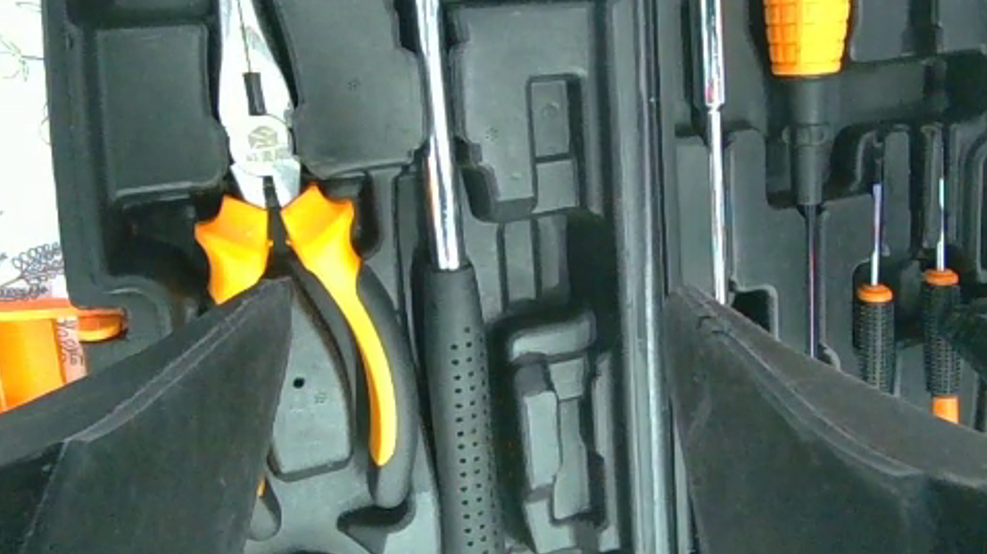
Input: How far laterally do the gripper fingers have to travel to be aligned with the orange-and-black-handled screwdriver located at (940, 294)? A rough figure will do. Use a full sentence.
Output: The lateral offset of the orange-and-black-handled screwdriver located at (940, 294) from the gripper fingertips is 160 mm right.
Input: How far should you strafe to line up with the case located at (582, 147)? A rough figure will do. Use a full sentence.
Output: To be in line with the case located at (582, 147), the fingertips should slide 29 mm right.
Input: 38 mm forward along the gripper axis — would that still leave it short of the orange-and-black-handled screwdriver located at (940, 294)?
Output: Yep.
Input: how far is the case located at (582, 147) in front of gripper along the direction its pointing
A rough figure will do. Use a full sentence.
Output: The remaining forward travel before the fingers are even with the case located at (582, 147) is 74 mm.
